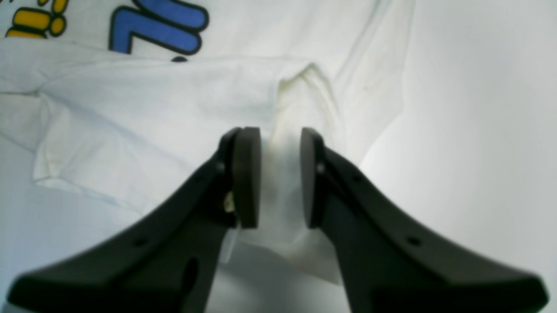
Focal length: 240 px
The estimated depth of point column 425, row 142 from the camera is 16.1 centimeters.
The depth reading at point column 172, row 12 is 18.1 centimeters.
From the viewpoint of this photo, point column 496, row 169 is 15.9 centimeters away.
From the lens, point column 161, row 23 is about 18.1 centimeters away.
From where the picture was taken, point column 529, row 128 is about 15.7 centimeters away.
